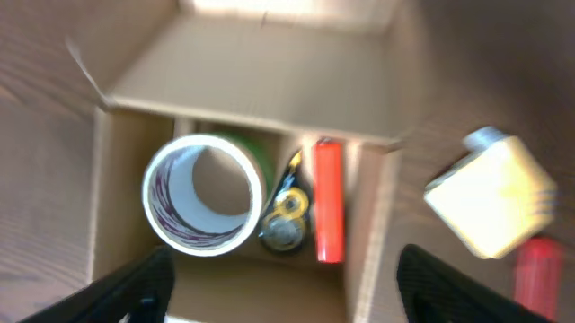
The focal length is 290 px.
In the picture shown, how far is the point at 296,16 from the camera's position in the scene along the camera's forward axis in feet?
0.86

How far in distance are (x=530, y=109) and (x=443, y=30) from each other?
0.11 m

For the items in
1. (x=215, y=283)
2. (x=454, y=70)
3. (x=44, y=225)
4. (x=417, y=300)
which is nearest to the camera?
(x=417, y=300)

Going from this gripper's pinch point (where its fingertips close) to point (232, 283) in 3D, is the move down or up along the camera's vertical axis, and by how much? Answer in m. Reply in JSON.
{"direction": "down", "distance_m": 0.071}

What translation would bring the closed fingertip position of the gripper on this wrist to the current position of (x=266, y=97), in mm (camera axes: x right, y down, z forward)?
(-12, -78, 105)

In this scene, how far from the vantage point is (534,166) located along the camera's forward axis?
268 mm

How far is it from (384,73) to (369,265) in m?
0.15

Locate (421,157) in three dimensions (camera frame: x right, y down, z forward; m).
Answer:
(0.130, -0.003, 0.275)

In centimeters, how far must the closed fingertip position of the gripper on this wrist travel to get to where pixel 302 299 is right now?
17.0

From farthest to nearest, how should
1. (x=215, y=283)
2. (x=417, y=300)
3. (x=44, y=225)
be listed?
(x=44, y=225), (x=215, y=283), (x=417, y=300)

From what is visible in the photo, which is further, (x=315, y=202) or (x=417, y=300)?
(x=315, y=202)

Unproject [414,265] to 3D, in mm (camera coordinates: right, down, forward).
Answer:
(36, 29, 81)

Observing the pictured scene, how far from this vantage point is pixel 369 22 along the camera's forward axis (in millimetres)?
267

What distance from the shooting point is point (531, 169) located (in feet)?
0.84

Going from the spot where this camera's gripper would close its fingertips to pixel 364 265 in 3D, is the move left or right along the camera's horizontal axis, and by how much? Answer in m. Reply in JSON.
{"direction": "right", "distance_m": 0.051}

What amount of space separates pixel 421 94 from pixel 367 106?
0.329ft

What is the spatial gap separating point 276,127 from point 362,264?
10.6 cm

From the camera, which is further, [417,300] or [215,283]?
[215,283]

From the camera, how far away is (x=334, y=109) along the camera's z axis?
19.8cm

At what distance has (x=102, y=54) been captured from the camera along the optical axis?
0.621 ft

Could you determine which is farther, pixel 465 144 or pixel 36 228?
pixel 36 228

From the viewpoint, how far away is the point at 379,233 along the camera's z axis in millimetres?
182

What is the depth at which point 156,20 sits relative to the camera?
0.24 m

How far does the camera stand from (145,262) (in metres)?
0.08

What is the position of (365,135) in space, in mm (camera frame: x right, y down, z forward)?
(51, -15, 183)

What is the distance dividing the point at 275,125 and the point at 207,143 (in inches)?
2.29

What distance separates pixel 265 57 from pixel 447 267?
198 millimetres
